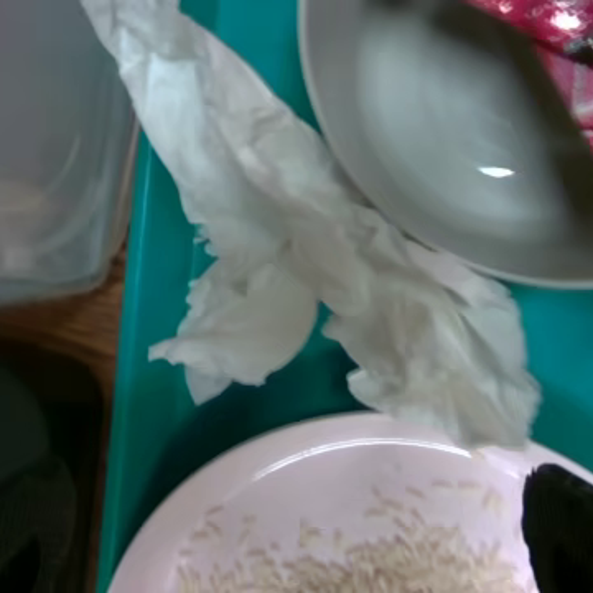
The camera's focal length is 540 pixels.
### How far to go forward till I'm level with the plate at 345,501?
around 5.3 cm

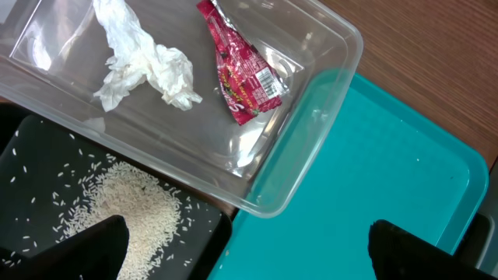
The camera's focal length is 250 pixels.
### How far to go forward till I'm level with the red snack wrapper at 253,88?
around 21.1 cm

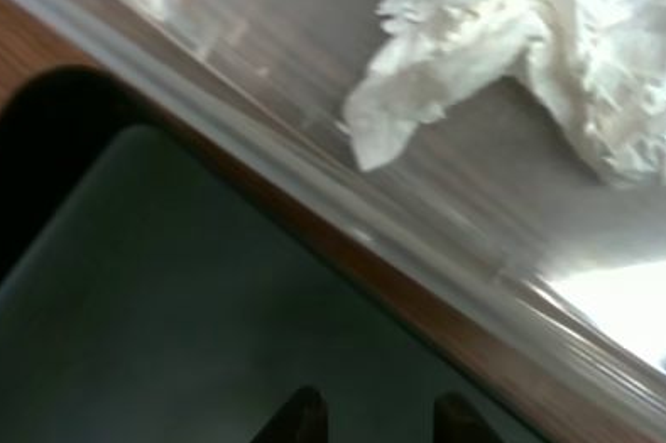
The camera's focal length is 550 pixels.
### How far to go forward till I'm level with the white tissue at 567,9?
around 8.6 cm

